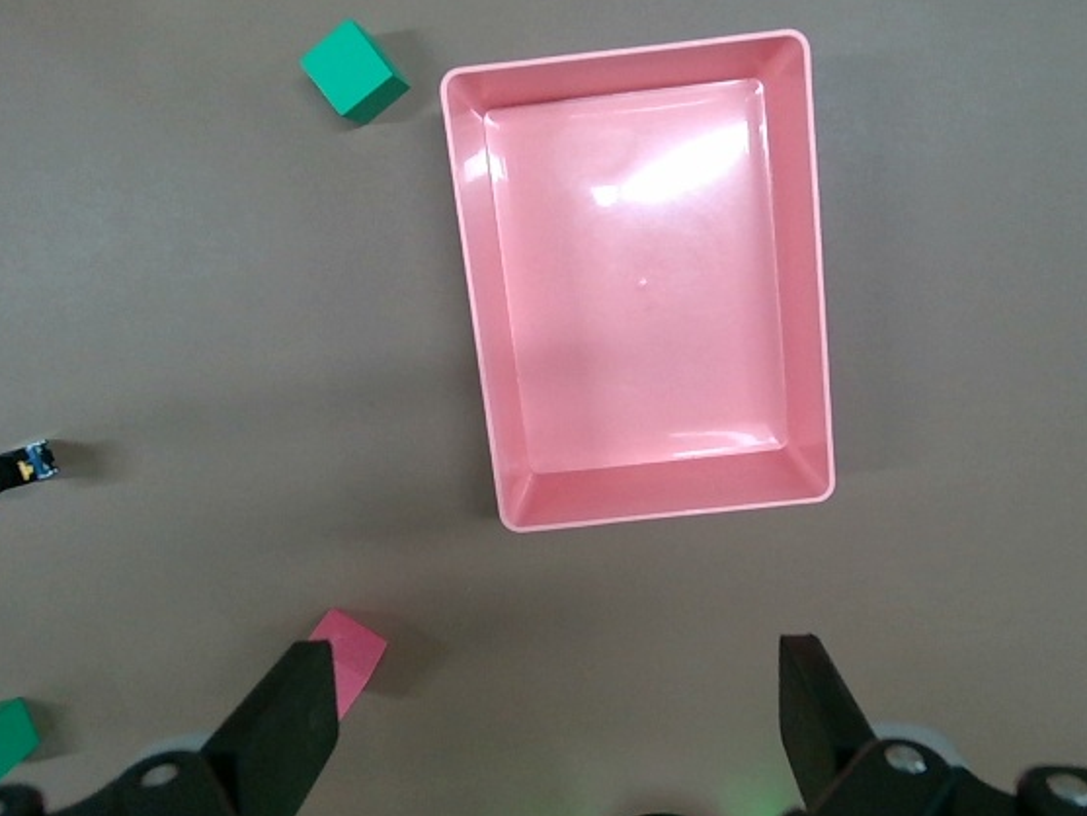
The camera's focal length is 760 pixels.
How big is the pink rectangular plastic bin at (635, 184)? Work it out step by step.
Physical span: about 32.2 cm
Edges: (622, 51), (676, 515)
Span in pixels = sqrt((676 - 622)^2 + (515 - 51)^2) = 467 px
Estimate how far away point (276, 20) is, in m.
0.571
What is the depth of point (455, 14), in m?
0.569
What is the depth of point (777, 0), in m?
0.564
